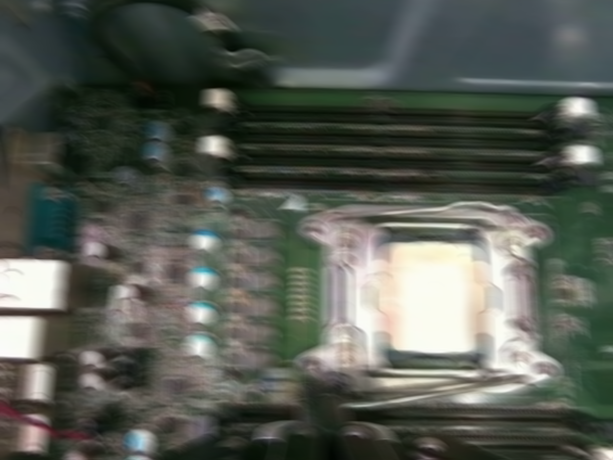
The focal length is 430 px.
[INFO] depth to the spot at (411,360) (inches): 6.8
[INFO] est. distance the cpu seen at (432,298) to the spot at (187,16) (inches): 5.5
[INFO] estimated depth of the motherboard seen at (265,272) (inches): 6.9
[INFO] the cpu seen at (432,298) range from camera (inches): 6.8
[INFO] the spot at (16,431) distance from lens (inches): 6.0
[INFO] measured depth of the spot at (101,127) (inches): 7.5
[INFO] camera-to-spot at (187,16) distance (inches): 5.9
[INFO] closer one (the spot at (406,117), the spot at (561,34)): spot at (561,34)
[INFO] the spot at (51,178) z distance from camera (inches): 6.9
